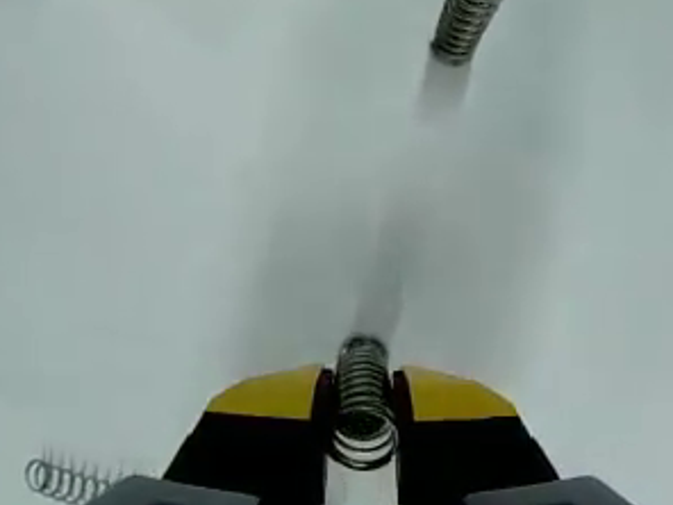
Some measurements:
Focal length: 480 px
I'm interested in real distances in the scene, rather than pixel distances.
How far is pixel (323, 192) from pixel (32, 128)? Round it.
Around 13cm.
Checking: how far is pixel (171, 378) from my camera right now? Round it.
Around 17cm.
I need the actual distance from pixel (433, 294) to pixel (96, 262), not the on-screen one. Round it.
Around 12cm.
